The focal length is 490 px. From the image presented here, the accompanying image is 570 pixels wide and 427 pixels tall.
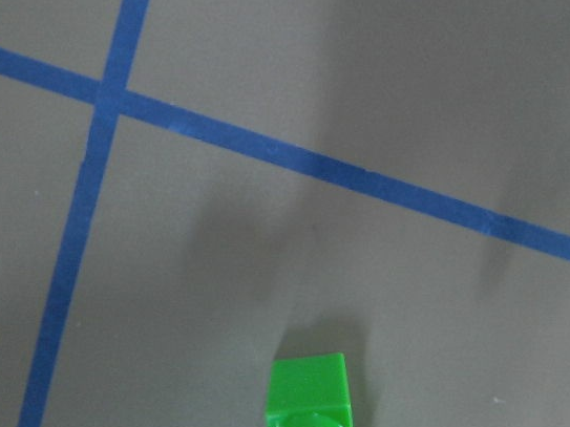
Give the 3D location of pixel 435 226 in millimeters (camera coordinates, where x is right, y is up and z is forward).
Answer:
(61, -5, 196)

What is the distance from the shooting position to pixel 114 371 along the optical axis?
225 millimetres

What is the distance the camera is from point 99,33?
0.641 feet

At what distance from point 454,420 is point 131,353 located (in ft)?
0.48

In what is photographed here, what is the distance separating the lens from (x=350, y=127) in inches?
7.56

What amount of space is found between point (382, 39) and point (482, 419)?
16.8 centimetres

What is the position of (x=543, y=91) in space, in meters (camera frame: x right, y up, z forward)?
(0.100, 0.047, 0.182)

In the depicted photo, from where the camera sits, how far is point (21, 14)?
197 mm

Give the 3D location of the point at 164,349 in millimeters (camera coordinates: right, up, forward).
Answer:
(-53, -60, 220)

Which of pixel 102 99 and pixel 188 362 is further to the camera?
pixel 188 362

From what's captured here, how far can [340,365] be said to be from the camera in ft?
0.68

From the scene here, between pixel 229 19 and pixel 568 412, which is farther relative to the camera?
pixel 568 412

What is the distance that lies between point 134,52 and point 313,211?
0.315ft

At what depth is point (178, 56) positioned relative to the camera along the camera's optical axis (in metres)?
0.19

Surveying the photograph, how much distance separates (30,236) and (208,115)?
0.10 meters

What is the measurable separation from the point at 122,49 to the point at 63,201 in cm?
6.9

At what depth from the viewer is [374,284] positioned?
20.4 cm

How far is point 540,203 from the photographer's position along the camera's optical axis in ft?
0.63

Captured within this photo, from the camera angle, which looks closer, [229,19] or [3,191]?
[229,19]

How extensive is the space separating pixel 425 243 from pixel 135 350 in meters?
0.14

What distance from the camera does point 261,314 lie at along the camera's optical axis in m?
0.21
